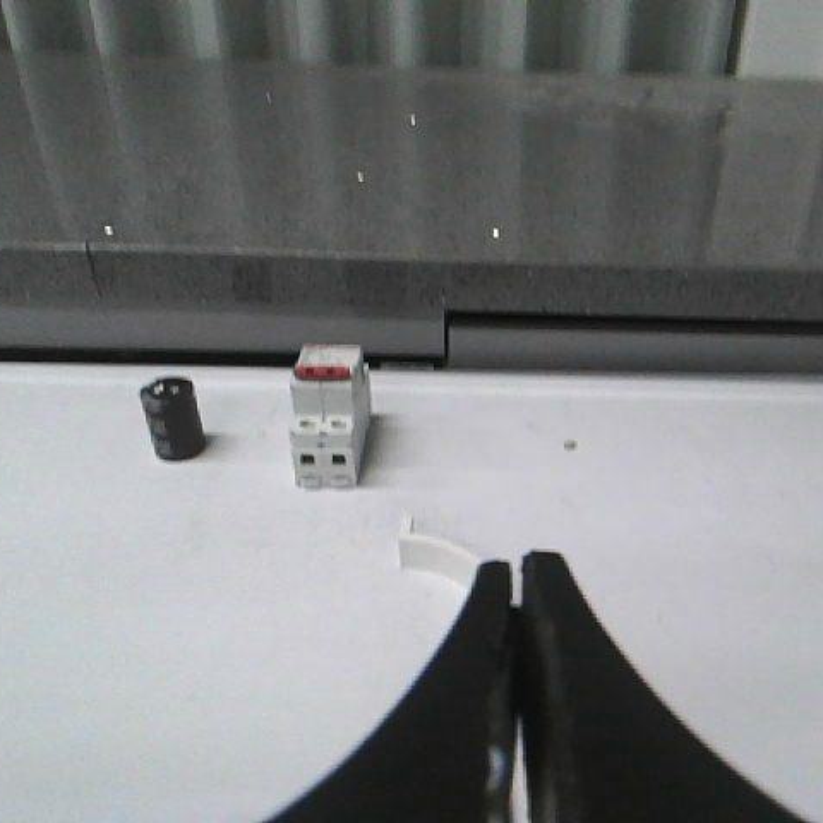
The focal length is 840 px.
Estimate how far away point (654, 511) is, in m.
0.494
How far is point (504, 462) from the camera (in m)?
0.528
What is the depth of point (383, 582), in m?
0.441
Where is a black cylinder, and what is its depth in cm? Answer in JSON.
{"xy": [170, 407], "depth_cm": 49.5}
